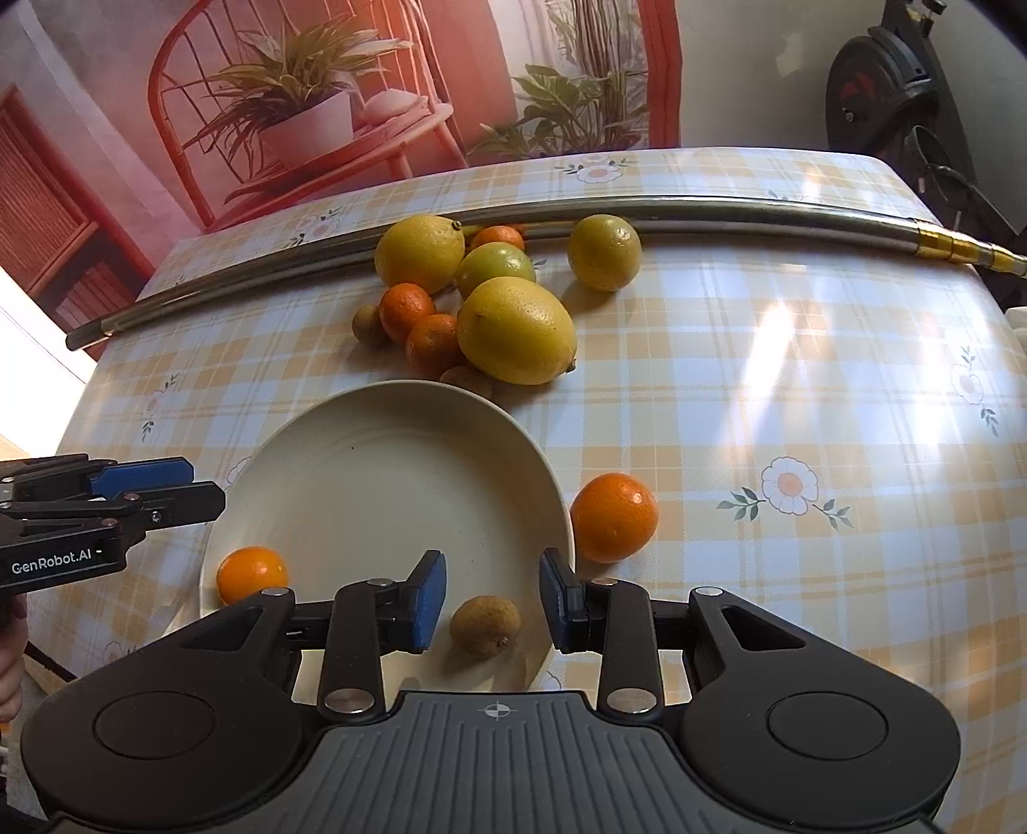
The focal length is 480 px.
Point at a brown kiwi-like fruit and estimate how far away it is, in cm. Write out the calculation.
Position in the image: (485, 624)
Opposite edges: (462, 604), (506, 647)
Size in the image = √((506 − 462)² + (647 − 604)²) = 62 px
True size ≈ 2.5 cm
Depth = focal length × true size / size in the image = 480 × 2.5 / 62 = 19.4 cm
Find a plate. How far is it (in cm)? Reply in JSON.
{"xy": [360, 450], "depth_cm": 26.1}
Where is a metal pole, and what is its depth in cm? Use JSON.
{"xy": [707, 209], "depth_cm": 26.9}
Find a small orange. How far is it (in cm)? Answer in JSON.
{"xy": [252, 573], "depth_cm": 21.0}
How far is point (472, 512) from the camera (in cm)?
22.8
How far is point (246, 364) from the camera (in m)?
0.338
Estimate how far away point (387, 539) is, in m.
0.233
